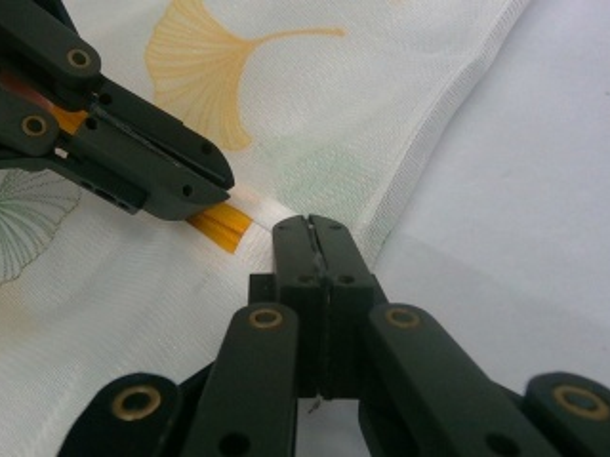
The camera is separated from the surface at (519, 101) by 11.7 cm.
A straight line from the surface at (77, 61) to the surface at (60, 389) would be 8.0 cm long.
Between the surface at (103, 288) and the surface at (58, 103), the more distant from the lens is the surface at (103, 288).
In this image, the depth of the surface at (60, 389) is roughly 9.7 cm.
